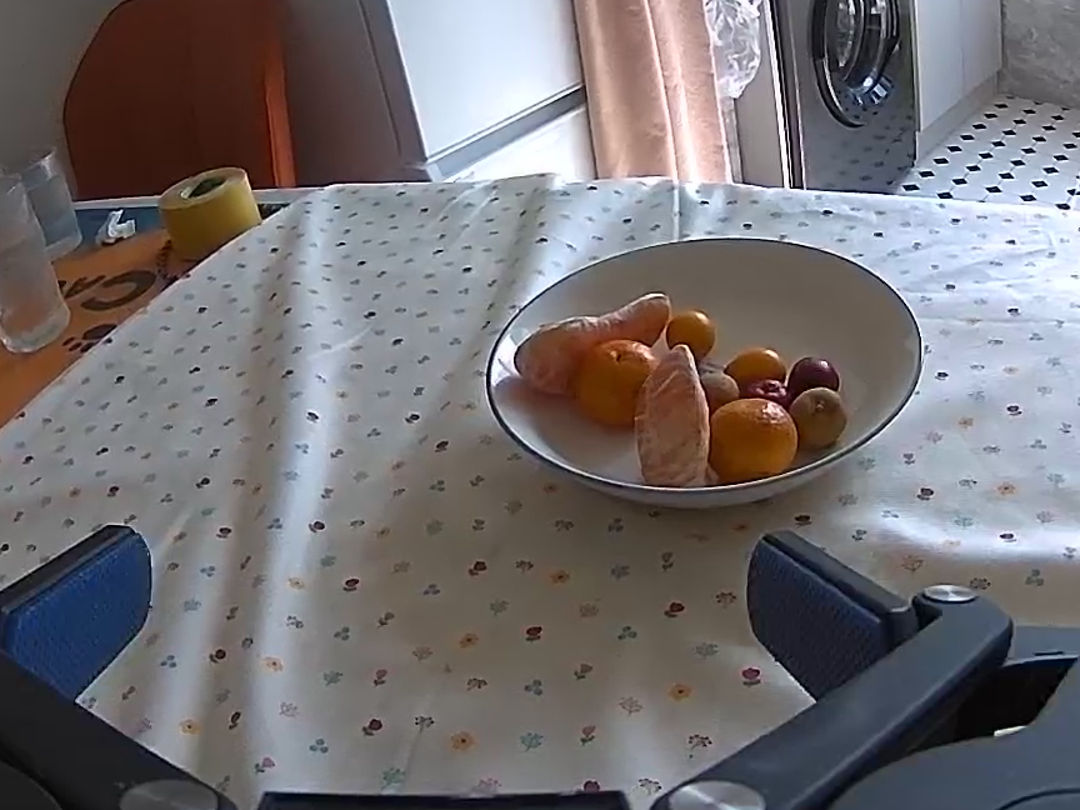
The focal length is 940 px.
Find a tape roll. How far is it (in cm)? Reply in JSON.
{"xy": [213, 205], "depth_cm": 74.1}
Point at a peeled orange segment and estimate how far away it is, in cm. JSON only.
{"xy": [670, 425], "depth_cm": 38.1}
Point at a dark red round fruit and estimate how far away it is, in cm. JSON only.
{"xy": [809, 374], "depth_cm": 40.4}
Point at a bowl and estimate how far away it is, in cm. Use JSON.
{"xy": [795, 301], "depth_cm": 46.3}
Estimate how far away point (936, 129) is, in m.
2.203
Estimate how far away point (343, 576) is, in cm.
39.9
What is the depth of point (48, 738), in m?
0.062
